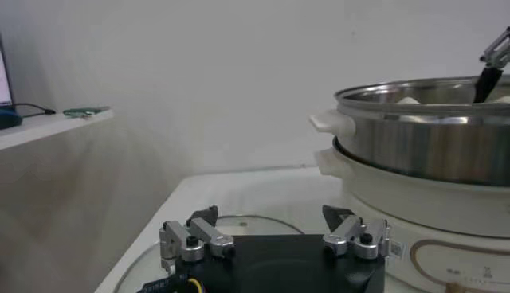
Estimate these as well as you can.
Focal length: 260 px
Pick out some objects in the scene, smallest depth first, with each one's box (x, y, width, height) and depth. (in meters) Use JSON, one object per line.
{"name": "stainless steel steamer basket", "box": [311, 76, 199, 110], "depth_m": 0.236}
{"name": "white electric steamer pot", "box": [310, 76, 200, 217], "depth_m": 0.249}
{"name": "dark blue computer mouse", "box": [0, 109, 23, 21], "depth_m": 0.431}
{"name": "computer monitor", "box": [0, 40, 13, 68], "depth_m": 0.588}

